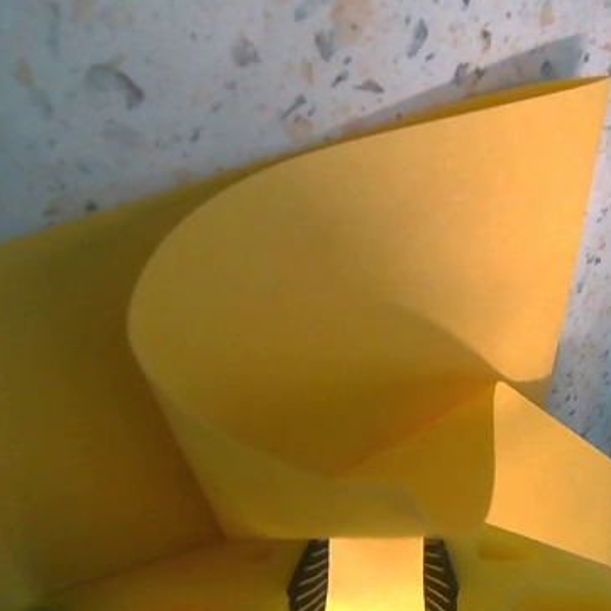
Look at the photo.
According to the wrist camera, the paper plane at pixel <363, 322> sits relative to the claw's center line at 1.4 in up.
